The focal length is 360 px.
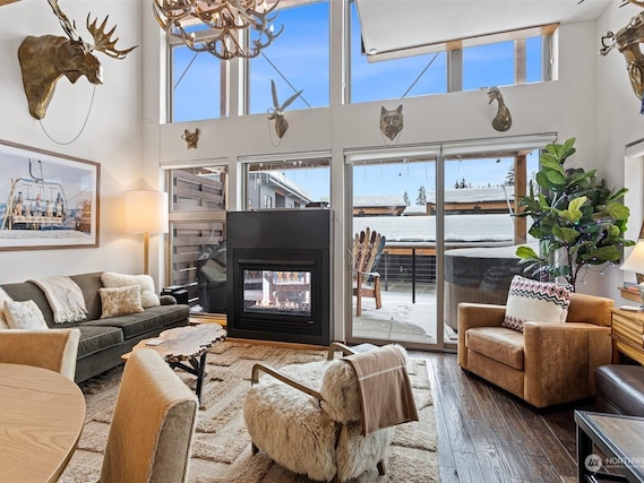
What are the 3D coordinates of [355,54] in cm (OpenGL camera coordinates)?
(42, 233, -447)

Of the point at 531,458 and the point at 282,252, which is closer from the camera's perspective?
the point at 531,458

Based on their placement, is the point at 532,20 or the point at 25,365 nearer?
the point at 25,365

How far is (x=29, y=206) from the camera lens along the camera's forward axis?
339cm

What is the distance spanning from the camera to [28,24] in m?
3.41

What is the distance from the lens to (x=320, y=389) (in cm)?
176

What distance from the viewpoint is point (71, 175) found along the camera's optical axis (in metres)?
3.85

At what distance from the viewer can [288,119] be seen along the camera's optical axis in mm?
4442

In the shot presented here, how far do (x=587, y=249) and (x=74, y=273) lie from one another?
5.15 m

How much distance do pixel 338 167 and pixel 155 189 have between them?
2.62 meters

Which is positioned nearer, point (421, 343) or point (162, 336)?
point (162, 336)

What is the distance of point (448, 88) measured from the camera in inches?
164

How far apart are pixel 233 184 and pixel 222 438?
316 centimetres

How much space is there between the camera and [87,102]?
13.3 feet

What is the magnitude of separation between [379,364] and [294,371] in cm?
66

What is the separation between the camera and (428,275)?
417 cm

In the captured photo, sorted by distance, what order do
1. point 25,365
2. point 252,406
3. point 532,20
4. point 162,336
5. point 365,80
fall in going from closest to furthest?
1. point 25,365
2. point 252,406
3. point 162,336
4. point 532,20
5. point 365,80

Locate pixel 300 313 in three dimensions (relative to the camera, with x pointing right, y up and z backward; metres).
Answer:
(-0.26, -0.87, -4.25)

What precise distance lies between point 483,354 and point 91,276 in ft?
13.3

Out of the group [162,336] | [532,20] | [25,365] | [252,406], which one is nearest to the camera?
[25,365]

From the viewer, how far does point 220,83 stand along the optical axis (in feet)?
16.1

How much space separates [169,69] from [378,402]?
214 inches

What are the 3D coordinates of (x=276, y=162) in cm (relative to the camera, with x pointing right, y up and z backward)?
(-60, 104, -464)
